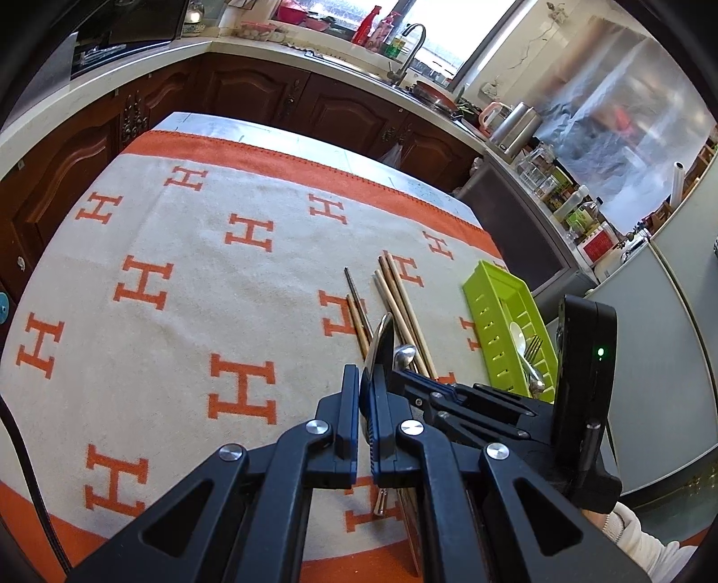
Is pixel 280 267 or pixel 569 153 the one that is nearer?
pixel 280 267

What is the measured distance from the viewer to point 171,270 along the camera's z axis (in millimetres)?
185

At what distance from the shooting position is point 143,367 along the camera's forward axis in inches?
5.48

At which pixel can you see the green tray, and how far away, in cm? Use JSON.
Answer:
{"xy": [498, 323], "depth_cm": 28.7}

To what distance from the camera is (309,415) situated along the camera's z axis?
0.587 feet

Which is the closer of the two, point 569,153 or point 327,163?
point 327,163

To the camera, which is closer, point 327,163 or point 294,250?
point 294,250

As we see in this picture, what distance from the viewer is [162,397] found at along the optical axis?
5.39 inches

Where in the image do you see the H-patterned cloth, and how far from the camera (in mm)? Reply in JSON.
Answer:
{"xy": [188, 268], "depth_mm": 194}

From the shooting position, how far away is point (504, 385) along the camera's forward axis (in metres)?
0.261

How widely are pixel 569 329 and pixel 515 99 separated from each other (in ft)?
5.416

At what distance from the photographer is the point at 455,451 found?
7.3 cm

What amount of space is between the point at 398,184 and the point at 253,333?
1.334 feet

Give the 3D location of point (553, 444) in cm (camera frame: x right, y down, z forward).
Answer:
(9.9, 7.1, 10.0)

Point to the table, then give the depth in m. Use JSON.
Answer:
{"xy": [323, 146], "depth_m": 0.436}

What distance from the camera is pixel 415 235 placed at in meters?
0.378

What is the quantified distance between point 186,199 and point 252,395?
209 millimetres

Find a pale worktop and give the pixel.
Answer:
[161,58]

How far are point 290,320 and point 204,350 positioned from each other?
72mm

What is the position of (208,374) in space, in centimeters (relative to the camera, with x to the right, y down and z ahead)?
(-9.9, 4.7, 16.1)

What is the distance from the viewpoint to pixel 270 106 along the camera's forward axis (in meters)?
0.696
